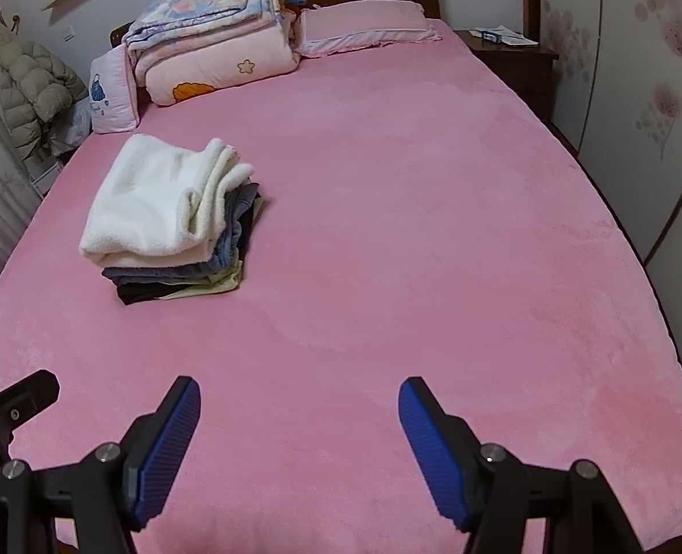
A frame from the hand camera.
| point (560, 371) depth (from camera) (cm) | 37.9 |
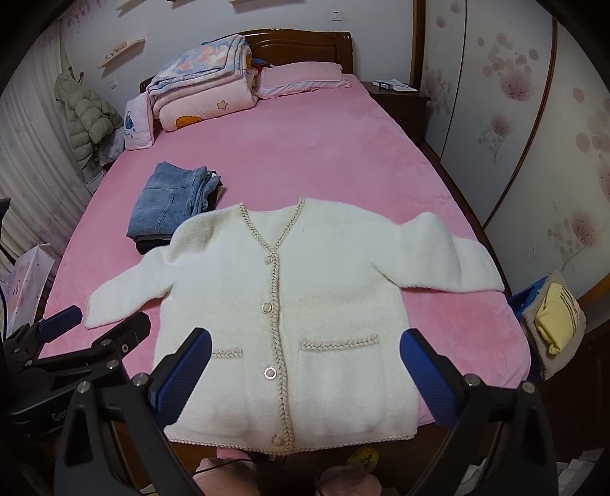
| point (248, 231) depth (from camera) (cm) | 57.0 |
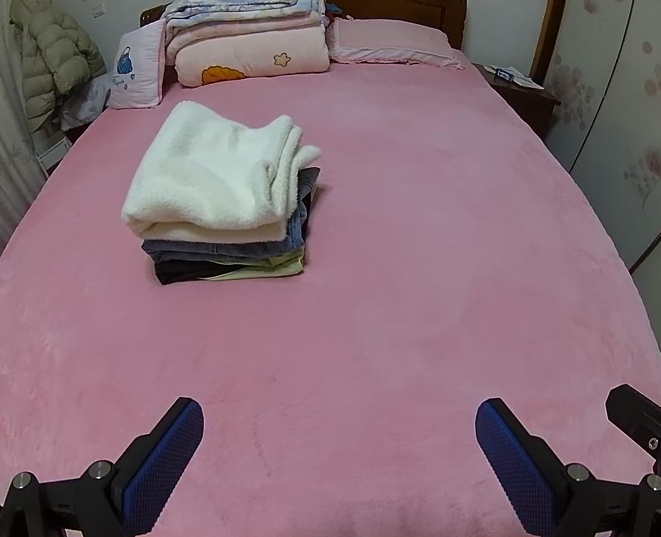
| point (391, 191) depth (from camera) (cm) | 62.9 |
